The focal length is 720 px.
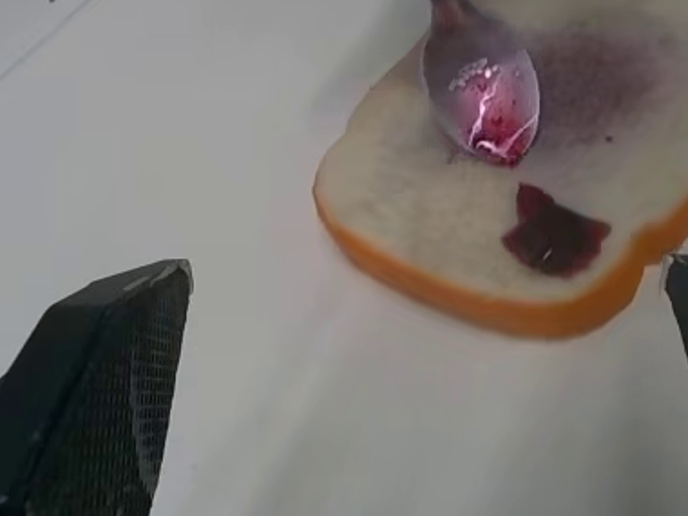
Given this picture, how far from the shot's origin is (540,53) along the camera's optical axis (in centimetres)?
21.1

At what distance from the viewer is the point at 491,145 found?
0.187m

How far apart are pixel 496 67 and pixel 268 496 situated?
0.121 metres

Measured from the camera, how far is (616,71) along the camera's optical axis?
196 mm

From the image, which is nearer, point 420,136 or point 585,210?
point 585,210

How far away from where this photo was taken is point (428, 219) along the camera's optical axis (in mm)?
187

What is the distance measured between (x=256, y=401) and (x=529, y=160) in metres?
0.095

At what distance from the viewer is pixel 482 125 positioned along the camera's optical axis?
0.186 meters

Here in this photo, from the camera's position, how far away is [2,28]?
36.5cm

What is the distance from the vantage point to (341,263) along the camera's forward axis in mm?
203

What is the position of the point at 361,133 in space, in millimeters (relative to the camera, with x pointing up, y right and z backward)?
(38, 6, -217)

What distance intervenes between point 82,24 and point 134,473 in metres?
0.307

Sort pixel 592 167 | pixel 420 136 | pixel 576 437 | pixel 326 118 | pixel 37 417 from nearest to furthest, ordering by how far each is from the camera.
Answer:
pixel 37 417 → pixel 576 437 → pixel 592 167 → pixel 420 136 → pixel 326 118

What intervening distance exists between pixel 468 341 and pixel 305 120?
0.106 meters

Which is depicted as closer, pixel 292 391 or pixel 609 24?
pixel 292 391

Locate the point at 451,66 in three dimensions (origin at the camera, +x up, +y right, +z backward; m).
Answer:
(0.052, 0.029, -0.189)

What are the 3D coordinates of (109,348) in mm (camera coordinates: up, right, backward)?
(-9, -24, -74)

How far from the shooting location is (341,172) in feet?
0.690

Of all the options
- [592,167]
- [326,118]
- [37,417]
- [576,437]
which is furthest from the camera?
[326,118]

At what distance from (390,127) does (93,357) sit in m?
0.156

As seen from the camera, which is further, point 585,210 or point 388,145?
point 388,145

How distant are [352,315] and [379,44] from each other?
0.114 meters

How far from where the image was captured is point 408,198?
194 mm
